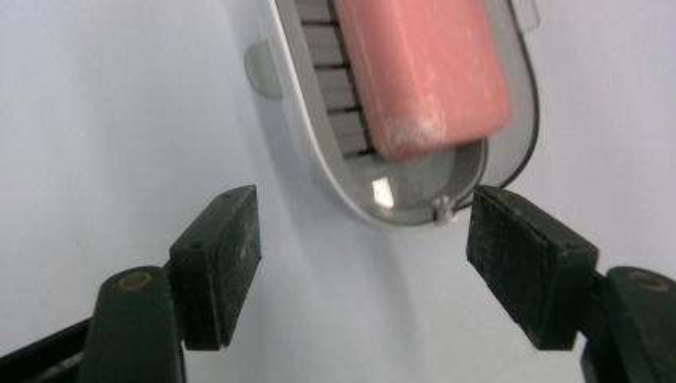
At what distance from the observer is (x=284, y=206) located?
0.16 meters

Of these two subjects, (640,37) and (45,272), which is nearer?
(45,272)

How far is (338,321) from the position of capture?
0.16 meters

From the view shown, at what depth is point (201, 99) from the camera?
0.16m

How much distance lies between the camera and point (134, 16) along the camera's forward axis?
0.526 feet

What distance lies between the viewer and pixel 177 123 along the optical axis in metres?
0.16

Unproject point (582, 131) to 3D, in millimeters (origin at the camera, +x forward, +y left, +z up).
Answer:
(172, -123, 30)

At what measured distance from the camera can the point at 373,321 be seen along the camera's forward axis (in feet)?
0.54

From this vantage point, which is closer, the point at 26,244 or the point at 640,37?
the point at 26,244

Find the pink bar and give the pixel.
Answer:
(418, 72)

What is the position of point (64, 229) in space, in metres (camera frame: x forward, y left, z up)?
(0.155, 0.123, -0.017)

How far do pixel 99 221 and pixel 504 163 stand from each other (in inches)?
7.54

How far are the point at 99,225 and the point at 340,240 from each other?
0.11m

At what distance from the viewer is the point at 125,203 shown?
6.20 inches

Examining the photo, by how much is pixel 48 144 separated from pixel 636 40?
0.29 m

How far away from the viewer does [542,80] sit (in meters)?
0.17

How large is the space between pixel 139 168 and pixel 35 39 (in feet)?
0.25
